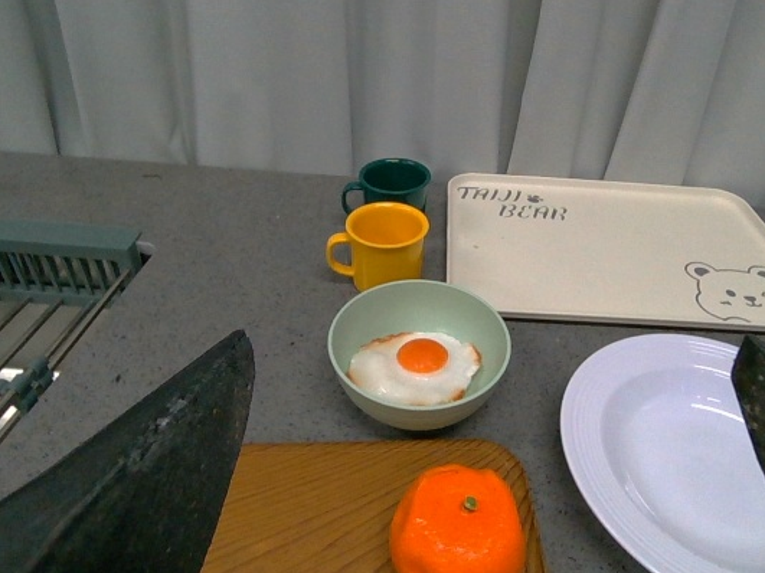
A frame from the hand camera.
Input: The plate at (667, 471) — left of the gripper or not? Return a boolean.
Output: false
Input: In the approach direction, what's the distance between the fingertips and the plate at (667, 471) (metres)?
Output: 0.188 m
